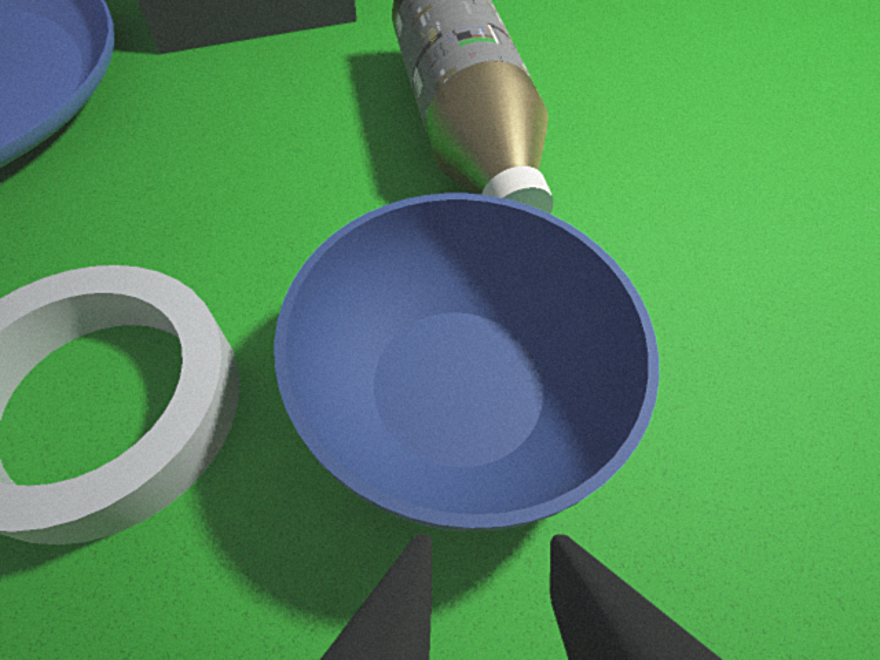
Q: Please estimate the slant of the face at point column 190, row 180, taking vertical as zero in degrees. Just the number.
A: 90
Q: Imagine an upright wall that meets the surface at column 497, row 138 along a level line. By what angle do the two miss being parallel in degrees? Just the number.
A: 59
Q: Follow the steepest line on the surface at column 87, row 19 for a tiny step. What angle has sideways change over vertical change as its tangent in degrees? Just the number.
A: 60
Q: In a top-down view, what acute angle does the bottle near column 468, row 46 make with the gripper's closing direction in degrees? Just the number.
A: 77
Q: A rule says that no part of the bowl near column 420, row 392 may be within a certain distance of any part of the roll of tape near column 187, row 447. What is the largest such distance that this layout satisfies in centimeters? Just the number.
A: 2.7
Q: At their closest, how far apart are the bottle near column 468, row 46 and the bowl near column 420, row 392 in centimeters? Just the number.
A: 0.6
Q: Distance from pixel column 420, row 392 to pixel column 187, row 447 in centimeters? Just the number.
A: 8.7
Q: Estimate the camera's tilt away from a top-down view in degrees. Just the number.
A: 32
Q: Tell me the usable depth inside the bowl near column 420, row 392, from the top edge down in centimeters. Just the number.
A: 4.3
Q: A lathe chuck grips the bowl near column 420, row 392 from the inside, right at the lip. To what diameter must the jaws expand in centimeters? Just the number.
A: 12.3
